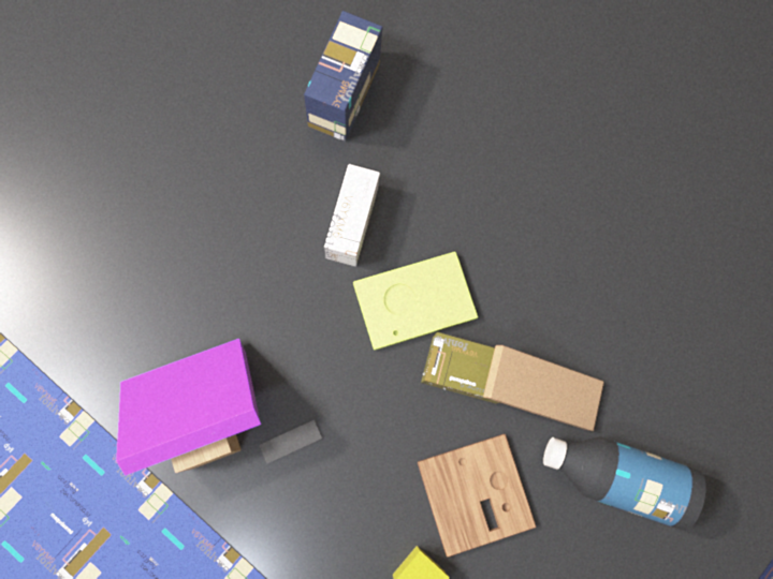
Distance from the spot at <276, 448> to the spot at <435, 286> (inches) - 9.8 in
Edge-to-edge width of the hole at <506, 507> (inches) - 0.4 in
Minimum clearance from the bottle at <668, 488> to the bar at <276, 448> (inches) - 9.4 in
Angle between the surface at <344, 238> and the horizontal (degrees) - 0°
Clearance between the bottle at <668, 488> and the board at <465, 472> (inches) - 1.2 in
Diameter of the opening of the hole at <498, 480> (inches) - 0.8 in
